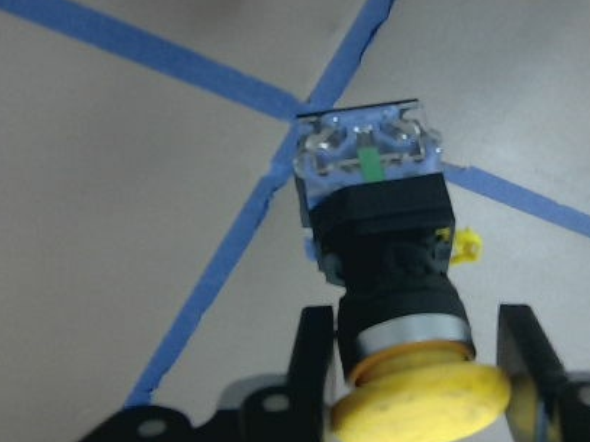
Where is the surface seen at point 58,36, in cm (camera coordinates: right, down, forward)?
(-6.3, -5.0, 18.7)

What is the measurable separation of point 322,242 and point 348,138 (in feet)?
0.087

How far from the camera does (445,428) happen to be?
142mm

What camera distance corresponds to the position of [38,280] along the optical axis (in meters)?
0.236

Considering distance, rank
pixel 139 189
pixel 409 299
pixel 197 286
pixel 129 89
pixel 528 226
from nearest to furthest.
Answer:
pixel 409 299, pixel 129 89, pixel 139 189, pixel 197 286, pixel 528 226

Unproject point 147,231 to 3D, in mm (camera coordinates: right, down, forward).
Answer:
(-49, 3, 234)

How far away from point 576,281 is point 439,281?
0.664 feet

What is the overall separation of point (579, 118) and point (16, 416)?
243mm

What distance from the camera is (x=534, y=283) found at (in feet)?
1.012

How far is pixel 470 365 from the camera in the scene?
134mm

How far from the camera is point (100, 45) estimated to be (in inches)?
7.51

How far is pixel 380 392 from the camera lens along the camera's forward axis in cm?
13.2

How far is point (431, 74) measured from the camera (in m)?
0.222

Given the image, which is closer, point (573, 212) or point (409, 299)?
point (409, 299)

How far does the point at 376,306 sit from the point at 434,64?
0.364 feet

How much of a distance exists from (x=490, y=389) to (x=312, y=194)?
0.059m

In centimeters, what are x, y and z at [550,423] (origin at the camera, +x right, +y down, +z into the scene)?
(4.2, 3.4, 11.1)

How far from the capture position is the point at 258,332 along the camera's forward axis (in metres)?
0.279

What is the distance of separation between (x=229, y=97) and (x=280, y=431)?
0.127 metres

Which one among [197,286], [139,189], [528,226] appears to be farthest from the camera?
[528,226]

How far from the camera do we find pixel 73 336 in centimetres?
25.5

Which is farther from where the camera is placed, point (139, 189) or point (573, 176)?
point (573, 176)

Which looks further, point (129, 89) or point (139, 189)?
point (139, 189)
